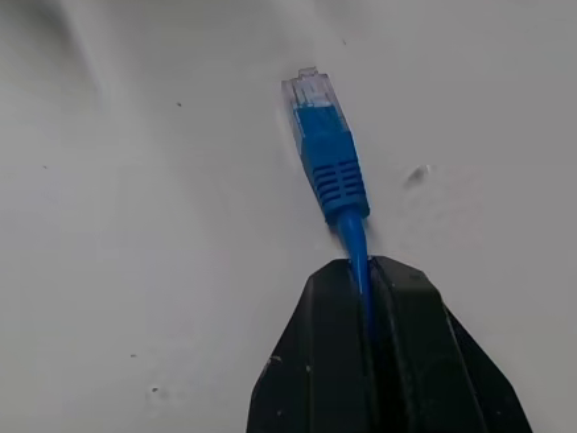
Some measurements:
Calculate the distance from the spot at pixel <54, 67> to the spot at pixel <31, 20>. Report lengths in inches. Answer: 0.8 inches
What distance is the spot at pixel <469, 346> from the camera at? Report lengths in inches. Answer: 2.7 inches
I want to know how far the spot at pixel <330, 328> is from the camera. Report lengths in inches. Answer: 2.8 inches
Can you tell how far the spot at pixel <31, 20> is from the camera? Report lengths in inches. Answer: 6.0 inches
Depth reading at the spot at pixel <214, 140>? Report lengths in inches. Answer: 5.2 inches
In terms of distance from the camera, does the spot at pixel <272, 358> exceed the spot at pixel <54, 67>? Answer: No
